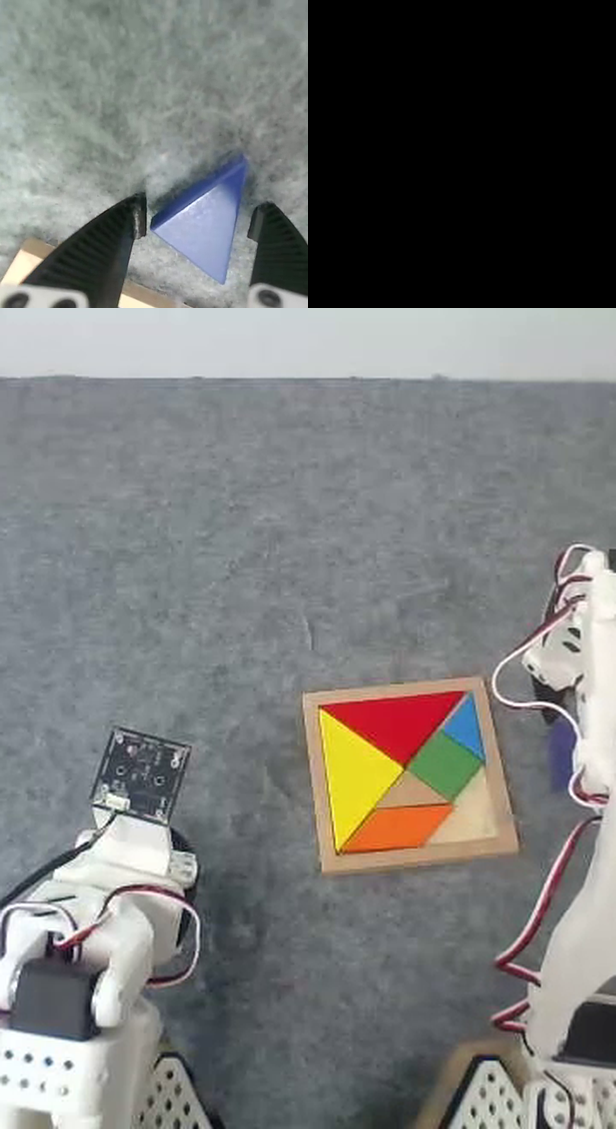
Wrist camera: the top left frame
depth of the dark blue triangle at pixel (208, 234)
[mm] 122 millimetres.
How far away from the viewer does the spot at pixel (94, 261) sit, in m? 0.089 metres.
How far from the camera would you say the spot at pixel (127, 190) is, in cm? 12.1 centimetres.
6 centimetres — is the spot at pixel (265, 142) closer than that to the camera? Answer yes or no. No.
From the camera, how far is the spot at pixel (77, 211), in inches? 5.0 inches.
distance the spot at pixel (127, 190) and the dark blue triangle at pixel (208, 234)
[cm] 3.8 centimetres.
